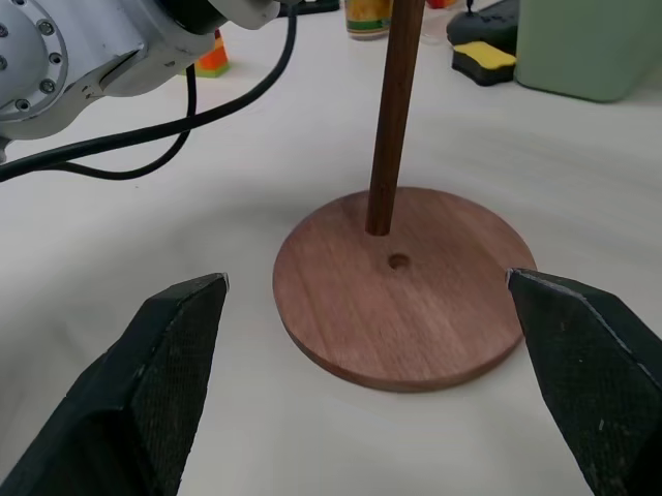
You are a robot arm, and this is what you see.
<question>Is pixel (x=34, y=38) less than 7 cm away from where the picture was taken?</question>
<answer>no</answer>
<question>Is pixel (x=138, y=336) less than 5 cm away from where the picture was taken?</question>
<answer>no</answer>
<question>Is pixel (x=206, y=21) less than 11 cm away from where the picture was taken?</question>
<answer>no</answer>
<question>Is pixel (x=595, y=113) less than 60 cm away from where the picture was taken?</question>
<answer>yes</answer>
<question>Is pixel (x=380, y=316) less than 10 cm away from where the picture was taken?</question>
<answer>no</answer>
